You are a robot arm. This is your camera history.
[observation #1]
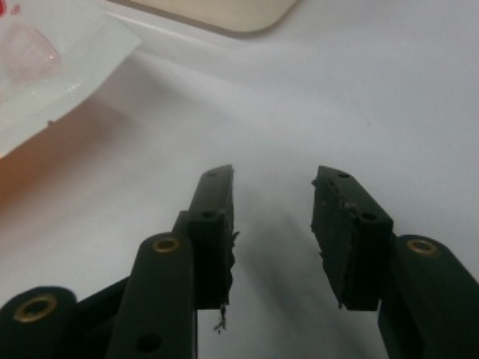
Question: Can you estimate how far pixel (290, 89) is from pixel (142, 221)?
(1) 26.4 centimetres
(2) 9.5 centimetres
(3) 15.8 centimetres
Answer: (2)

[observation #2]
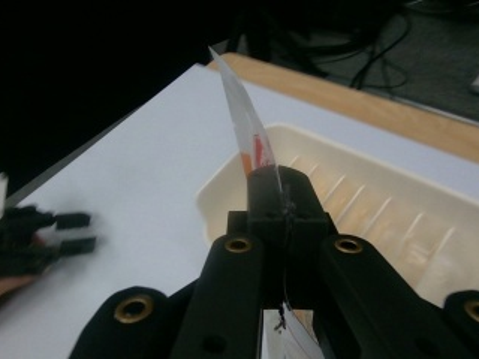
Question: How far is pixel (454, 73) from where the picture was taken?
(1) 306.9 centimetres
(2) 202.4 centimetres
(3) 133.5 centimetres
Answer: (3)

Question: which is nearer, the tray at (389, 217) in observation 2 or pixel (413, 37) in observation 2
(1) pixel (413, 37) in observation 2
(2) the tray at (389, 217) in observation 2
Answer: (2)

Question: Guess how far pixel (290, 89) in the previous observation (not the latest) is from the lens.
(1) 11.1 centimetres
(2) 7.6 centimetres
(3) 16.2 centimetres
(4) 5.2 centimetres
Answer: (3)

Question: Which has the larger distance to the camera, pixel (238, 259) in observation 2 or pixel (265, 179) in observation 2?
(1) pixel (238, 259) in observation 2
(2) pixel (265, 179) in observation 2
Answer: (2)

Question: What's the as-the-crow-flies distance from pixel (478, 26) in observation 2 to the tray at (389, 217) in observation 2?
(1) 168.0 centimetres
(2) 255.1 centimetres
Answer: (1)

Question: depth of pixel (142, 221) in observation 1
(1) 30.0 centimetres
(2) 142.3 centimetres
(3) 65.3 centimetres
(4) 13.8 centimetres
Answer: (4)

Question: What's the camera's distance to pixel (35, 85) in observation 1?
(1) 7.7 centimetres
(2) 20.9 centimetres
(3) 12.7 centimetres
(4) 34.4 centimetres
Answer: (3)

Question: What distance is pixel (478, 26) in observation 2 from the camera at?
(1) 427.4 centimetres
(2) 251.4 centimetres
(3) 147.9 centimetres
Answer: (3)

